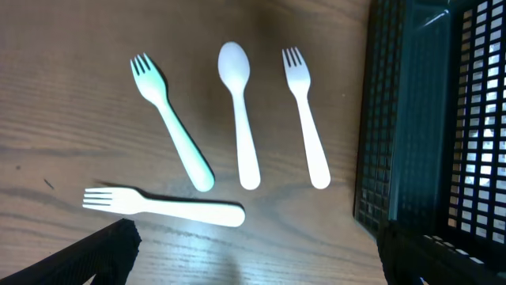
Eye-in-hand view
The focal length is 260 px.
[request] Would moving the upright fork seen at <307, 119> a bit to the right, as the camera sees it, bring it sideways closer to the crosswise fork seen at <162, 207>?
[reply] no
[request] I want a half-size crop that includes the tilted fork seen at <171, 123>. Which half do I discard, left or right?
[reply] right
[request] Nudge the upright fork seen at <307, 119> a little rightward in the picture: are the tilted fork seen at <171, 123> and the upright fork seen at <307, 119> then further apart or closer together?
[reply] further apart
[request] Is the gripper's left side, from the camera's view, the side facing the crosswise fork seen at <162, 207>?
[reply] yes
